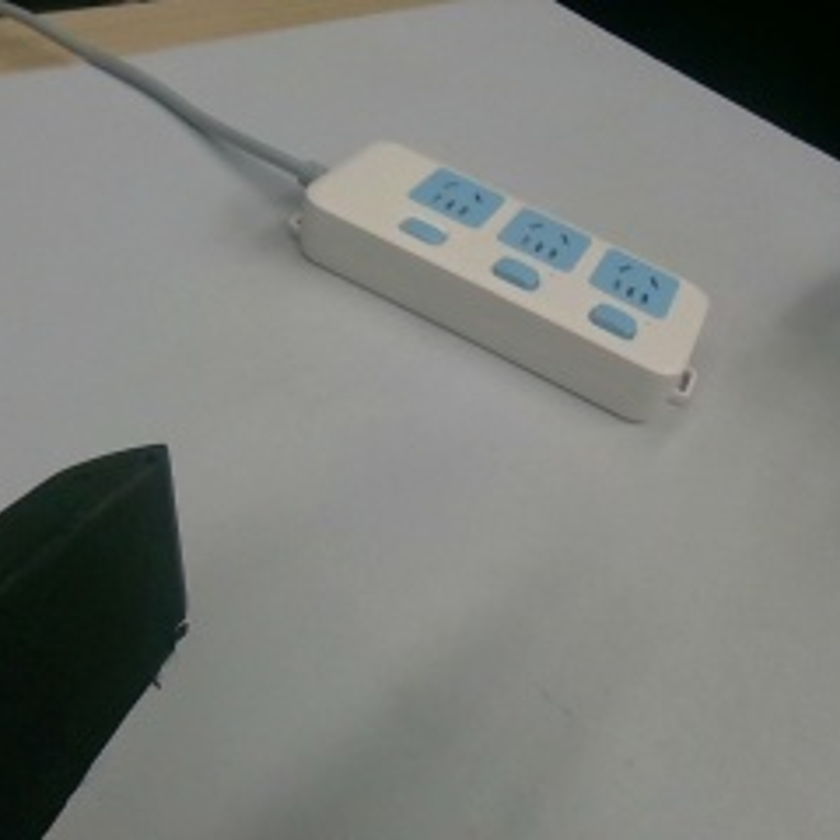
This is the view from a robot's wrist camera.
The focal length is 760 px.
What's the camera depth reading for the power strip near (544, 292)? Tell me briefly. Approximately 296 millimeters.
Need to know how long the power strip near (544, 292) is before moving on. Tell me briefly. Looks like 166 millimeters.
